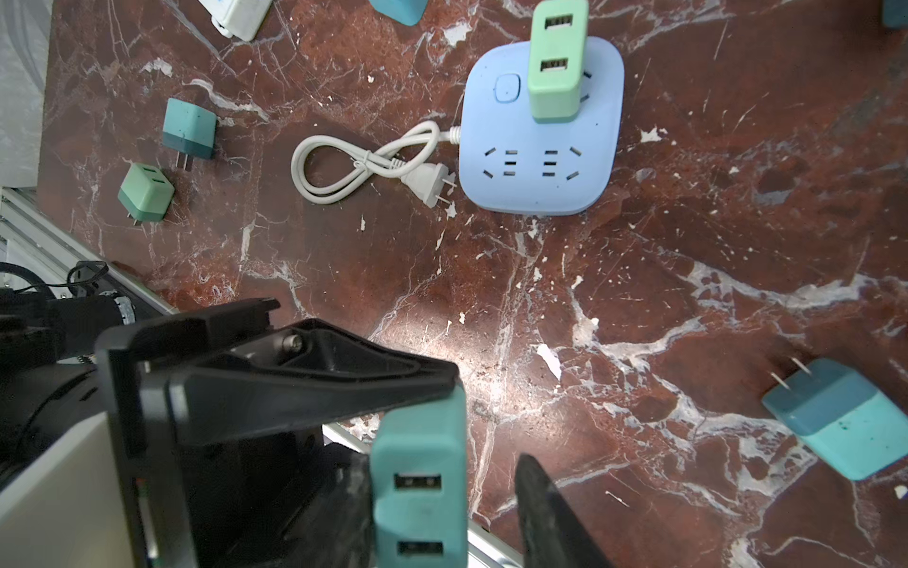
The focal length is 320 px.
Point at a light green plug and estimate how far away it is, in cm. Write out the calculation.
Pixel: (550, 99)
Endpoints: (529, 58), (583, 63)
Apparent size = sqrt((583 - 529)^2 + (63 - 58)^2) = 54 px
Physical size ≈ 2.6 cm
Depth = focal length * physical size / apparent size = 320 * 2.6 / 54 = 15.4 cm
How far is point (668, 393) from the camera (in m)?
0.22
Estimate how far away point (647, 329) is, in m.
0.22
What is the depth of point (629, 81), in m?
0.21
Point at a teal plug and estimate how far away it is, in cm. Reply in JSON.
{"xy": [190, 123], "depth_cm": 31.3}
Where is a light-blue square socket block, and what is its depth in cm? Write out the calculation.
Pixel: (534, 168)
Endpoints: (462, 116), (618, 131)
Apparent size = sqrt((618 - 462)^2 + (131 - 116)^2) = 157 px
Physical size ≈ 9.9 cm
Depth = focal length * physical size / apparent size = 320 * 9.9 / 157 = 20.2 cm
